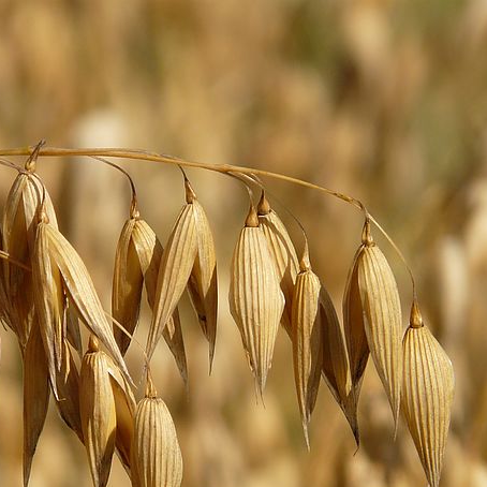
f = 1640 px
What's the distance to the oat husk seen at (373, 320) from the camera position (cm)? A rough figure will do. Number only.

19

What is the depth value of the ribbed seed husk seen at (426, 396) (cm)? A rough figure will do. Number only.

19

